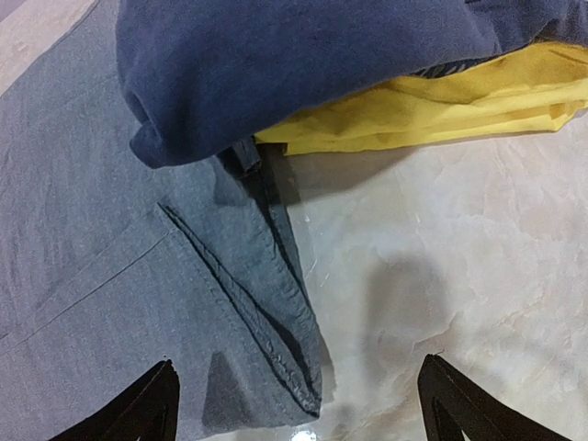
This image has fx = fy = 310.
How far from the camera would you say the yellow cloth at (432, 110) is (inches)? Approximately 5.1 inches.
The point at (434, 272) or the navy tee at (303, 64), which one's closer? The navy tee at (303, 64).
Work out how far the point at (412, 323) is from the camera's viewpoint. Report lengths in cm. Approximately 13.6 centimeters.
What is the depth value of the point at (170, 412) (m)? Approximately 0.083 meters.
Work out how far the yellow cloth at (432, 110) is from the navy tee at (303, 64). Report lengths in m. Approximately 0.081 meters.
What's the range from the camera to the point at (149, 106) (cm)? Approximately 7.7 centimeters.
